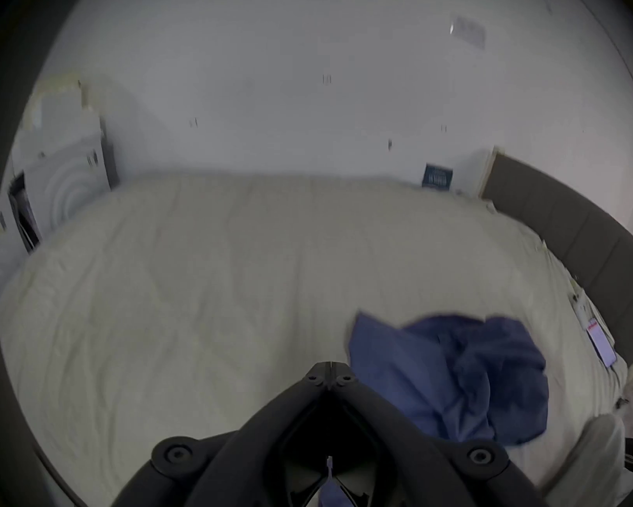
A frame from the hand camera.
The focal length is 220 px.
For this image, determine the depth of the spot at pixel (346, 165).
About 104.1 cm from the camera.

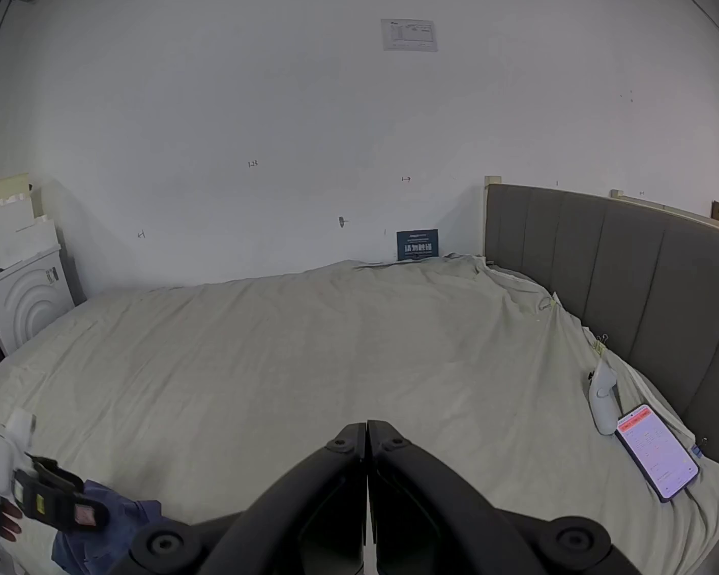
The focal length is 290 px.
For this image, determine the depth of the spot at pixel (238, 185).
About 109.5 cm from the camera.

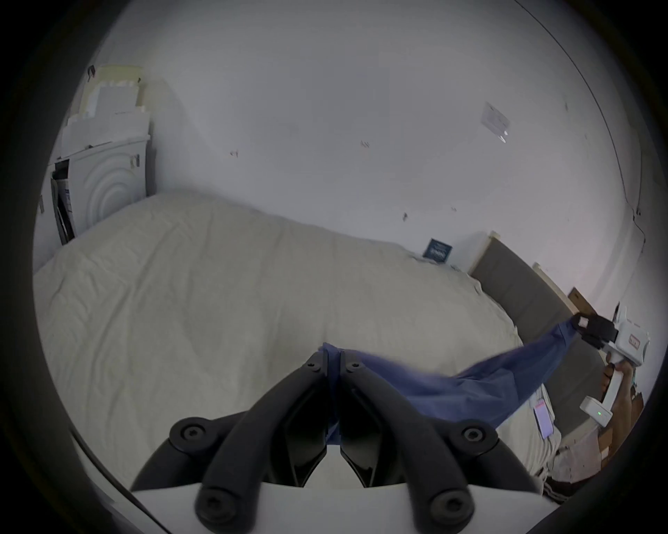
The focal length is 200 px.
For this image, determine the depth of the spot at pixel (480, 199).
About 94.2 cm from the camera.

